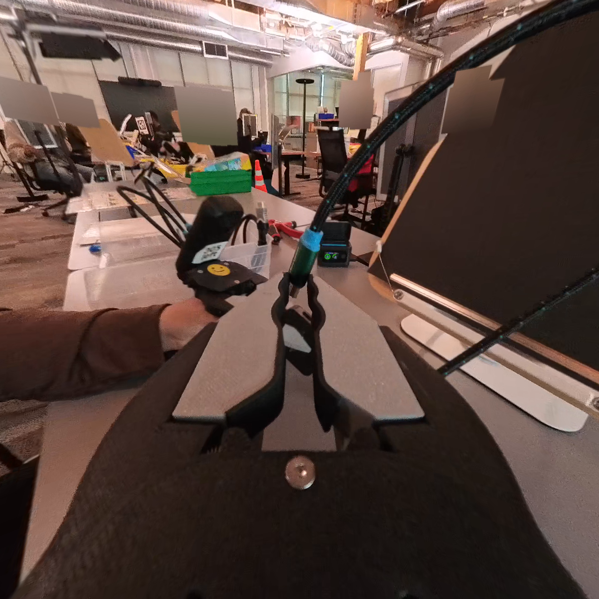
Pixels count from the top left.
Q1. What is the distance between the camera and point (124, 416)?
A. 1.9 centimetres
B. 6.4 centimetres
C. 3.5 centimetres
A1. B. 6.4 centimetres

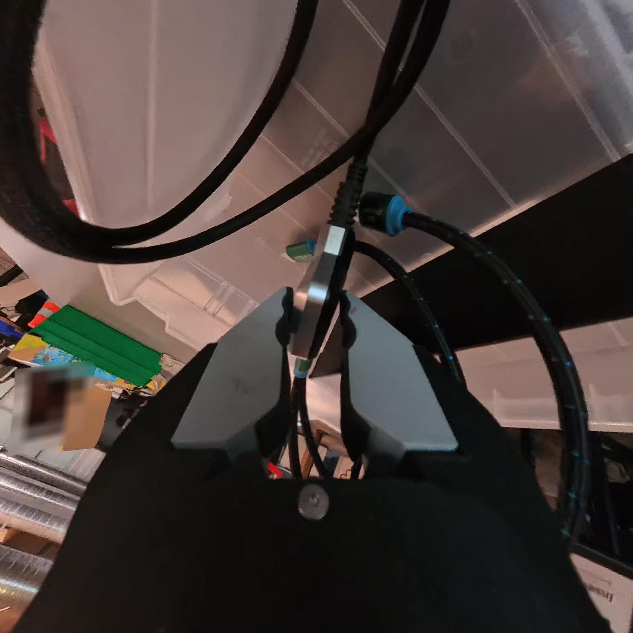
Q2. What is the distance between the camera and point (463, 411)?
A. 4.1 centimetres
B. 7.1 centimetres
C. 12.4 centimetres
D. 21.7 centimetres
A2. B. 7.1 centimetres

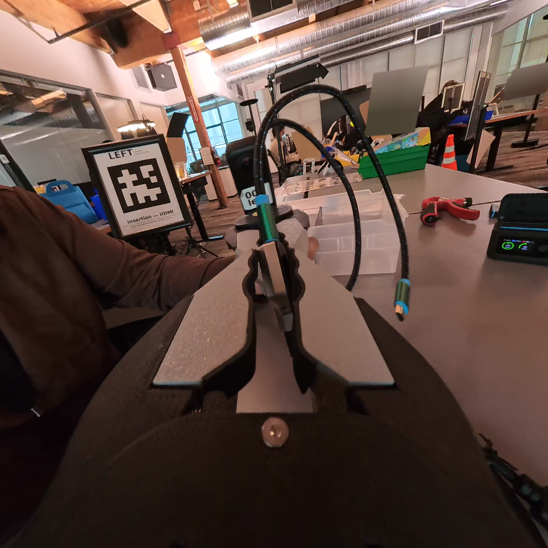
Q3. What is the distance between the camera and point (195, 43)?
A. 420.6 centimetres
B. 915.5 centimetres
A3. A. 420.6 centimetres

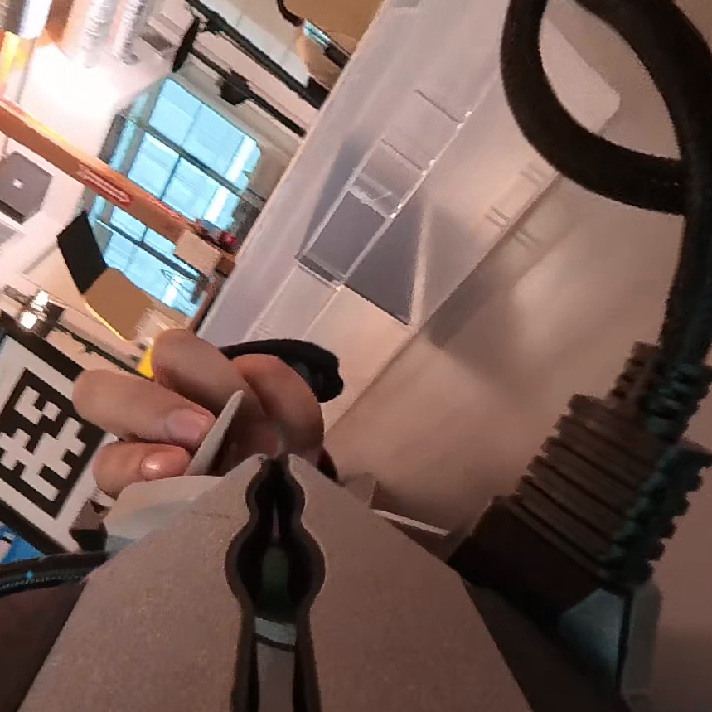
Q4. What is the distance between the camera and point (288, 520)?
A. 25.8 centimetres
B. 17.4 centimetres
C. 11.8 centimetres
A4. C. 11.8 centimetres

